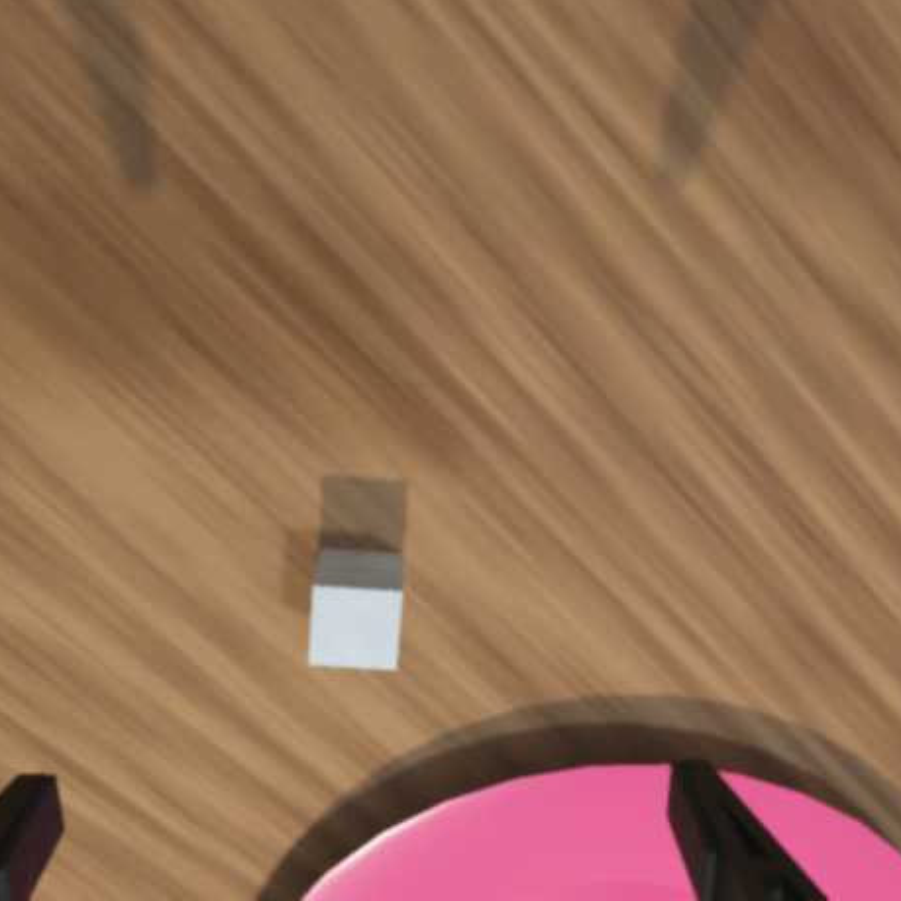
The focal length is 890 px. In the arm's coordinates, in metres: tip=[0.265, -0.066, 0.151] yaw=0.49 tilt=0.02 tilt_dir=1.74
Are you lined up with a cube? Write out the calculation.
Cube: pixel (356, 609)
Spot straight below the gripper: (382, 591)
Error right in the picture ≈ -0.006 m
Error up in the picture ≈ -0.006 m
Picture right, in the arm's axes = (cos(yaw), sin(yaw)) = (cos(0.49), sin(0.49)) = (0.882, 0.471)
Picture up, in the arm's axes = (-sin(yaw), cos(yaw)) = (-0.471, 0.882)
Move = error right × picture right + error up × picture up = -0.006 × (0.882, 0.471) + (-0.006) × (-0.471, 0.882) = (-0.002, -0.008) m
Target = tip + move = (0.265, -0.066) + (-0.002, -0.008) = (0.263, -0.074) m
Length of the move = √((-0.002)² + (-0.008)²) = 0.008 m
Lined up (within 0.02 m)? 0.008 < 0.02, so yes
